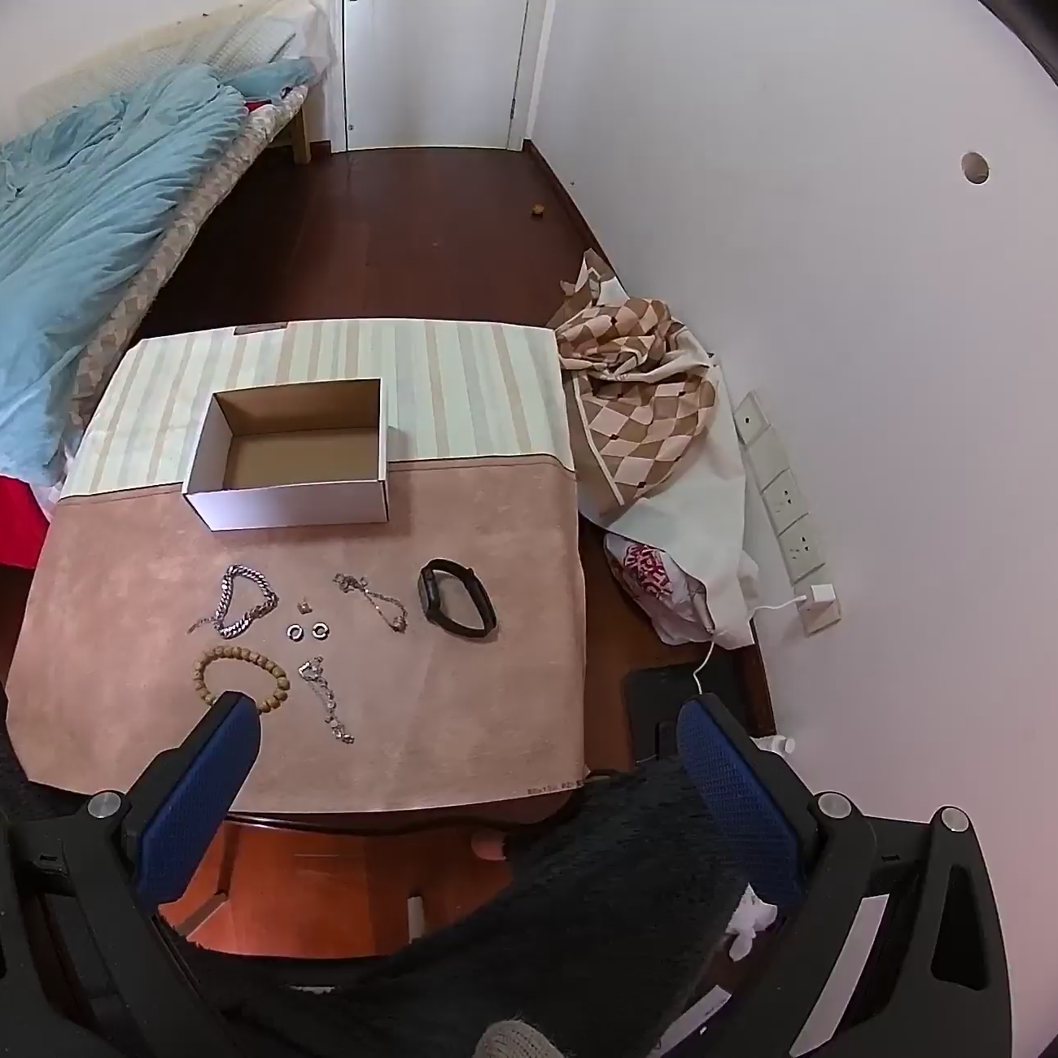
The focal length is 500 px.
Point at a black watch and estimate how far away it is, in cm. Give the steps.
Position in the image: (428, 585)
Edge pixels: (424, 612), (484, 588)
Size in pixels = √((484 - 424)² + (612 - 588)²) = 65 px
True size ≈ 5.6 cm
Distance = focal length × true size / size in pixels = 500 × 5.6 / 65 = 43.1 cm
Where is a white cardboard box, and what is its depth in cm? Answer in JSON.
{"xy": [297, 453], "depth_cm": 48.7}
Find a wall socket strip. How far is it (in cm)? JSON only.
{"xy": [767, 456], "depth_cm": 76.6}
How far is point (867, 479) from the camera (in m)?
0.54
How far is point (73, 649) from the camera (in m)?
0.38
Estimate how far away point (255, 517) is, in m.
0.43
